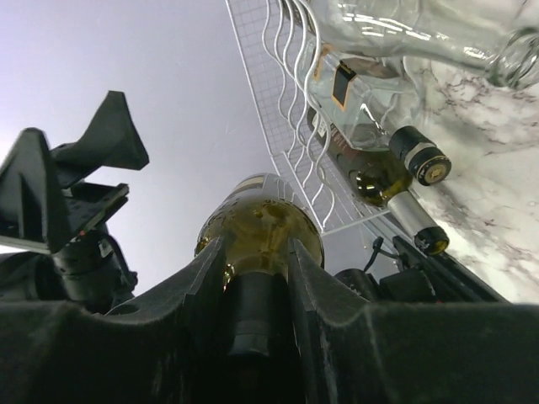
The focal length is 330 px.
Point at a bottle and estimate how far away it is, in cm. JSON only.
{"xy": [373, 105], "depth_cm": 31.4}
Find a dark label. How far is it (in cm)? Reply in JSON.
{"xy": [345, 75], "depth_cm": 33.9}
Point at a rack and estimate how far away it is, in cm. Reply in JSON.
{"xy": [258, 42], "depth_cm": 44.0}
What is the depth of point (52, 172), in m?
0.223
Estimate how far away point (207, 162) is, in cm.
64.7
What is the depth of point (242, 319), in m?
0.098
